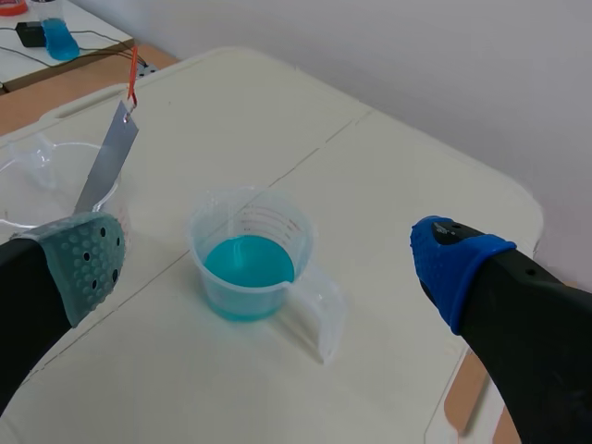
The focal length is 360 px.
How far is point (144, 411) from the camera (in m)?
0.258
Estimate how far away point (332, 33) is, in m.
0.652
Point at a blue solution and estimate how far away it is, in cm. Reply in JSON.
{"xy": [60, 43], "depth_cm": 85.8}
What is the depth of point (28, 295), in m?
0.079
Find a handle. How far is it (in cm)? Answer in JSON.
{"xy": [315, 291], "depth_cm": 25.0}
